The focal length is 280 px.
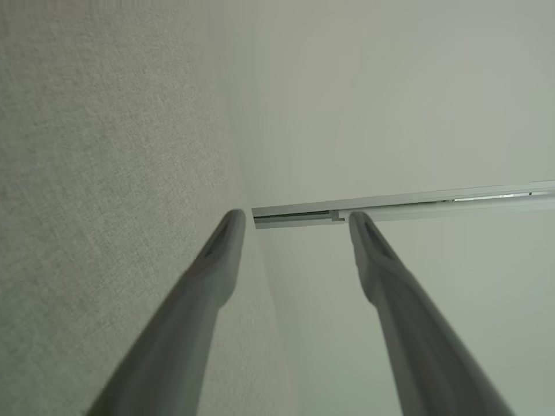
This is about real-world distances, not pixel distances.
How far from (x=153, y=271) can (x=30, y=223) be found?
0.08m

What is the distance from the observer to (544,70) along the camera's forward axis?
470 millimetres

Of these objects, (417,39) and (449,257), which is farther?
(449,257)

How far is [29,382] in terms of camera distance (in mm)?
129

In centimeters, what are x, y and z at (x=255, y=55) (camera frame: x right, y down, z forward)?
(-4.7, -33.6, 61.7)

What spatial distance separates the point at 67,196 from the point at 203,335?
4.93 inches

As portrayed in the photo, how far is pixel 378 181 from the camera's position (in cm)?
68.7

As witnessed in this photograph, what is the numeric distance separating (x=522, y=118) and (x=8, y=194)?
74.1 centimetres

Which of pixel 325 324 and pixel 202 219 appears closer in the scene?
pixel 202 219

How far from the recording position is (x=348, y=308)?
2.841 ft

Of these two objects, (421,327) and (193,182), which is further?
(193,182)

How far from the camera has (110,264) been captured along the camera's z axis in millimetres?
173

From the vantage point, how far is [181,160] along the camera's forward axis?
253 mm

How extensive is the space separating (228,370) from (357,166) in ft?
1.74

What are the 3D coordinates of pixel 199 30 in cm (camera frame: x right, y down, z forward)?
(-8.9, -20.3, 32.3)

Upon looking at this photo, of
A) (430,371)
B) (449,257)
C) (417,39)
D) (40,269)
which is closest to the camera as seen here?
(430,371)

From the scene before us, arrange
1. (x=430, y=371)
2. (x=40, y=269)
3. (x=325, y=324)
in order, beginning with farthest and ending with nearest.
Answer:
(x=325, y=324)
(x=40, y=269)
(x=430, y=371)

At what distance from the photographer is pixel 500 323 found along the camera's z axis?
69.1cm

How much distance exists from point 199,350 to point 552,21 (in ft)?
2.43

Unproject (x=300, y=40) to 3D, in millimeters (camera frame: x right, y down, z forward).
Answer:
(50, -359, 588)

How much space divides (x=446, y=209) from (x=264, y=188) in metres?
0.46

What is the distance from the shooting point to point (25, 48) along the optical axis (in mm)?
136

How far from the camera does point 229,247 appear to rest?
0.09m
